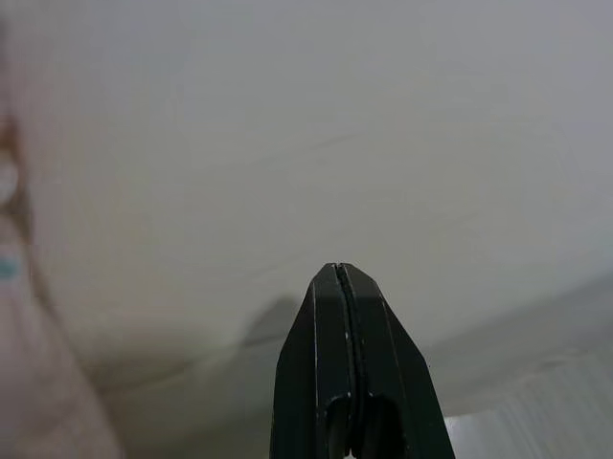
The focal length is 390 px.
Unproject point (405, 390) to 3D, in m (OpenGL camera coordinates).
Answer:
(0.017, -0.029, -0.067)

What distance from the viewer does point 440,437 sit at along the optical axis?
0.062 metres

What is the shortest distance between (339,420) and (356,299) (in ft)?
0.082

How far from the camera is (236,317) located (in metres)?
0.140

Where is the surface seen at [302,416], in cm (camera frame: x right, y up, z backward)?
(-0.1, -3.2, -6.4)

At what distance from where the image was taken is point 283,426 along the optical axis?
0.206 ft

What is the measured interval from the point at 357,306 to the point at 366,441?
0.083ft

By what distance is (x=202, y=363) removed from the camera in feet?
0.445

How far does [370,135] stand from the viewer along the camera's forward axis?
0.600ft

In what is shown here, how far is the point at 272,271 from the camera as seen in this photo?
0.484 feet

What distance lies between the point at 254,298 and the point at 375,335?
0.075m

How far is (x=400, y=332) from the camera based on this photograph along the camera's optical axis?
7.7 centimetres

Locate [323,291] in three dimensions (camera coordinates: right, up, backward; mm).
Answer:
(4, -15, -87)

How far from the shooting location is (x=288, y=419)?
0.064m

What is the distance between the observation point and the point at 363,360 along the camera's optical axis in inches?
2.77
